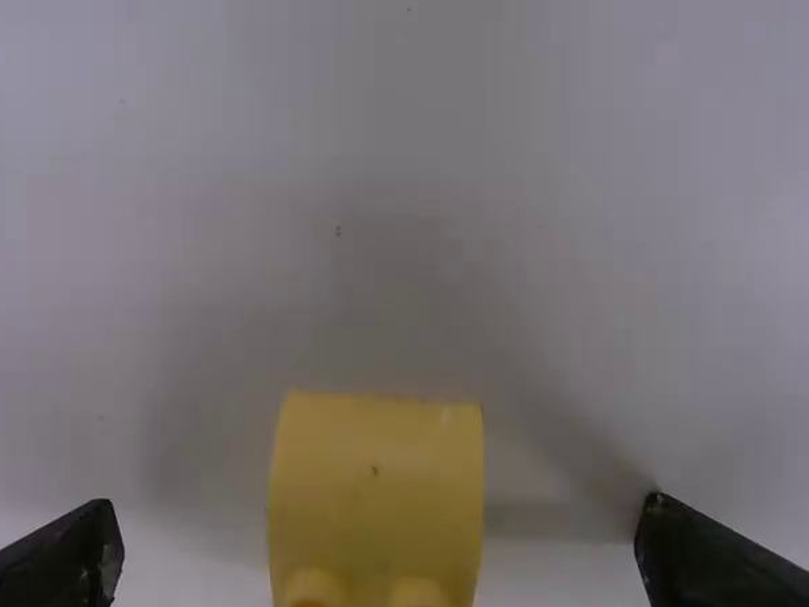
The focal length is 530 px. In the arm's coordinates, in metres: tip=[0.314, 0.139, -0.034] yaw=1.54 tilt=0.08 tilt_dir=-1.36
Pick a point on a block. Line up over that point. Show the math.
Block: at (375, 504)
Going straight down, the gripper lands at: (380, 527)
Offset right in the picture: about -0.001 m
Offset up in the picture: about 0.017 m
Picture right, in the arm's axes = (cos(yaw), sin(yaw)) = (cos(1.54), sin(1.54)) = (0.031, 1.000)
Picture up, in the arm's axes = (-sin(yaw), cos(yaw)) = (-1.000, 0.031)
Move = offset right * picture right + offset up * picture up = -0.001 * (0.031, 1.000) + 0.017 * (-1.000, 0.031) = (-0.017, 0.000) m
New position = tip + move = (0.314, 0.139) + (-0.017, 0.000) = (0.297, 0.139) m
Length of the move = sqrt((-0.017)^2 + 0.000^2) = 0.017 m
Already lined up (within 0.02 m)? 0.017 < 0.02, so yes
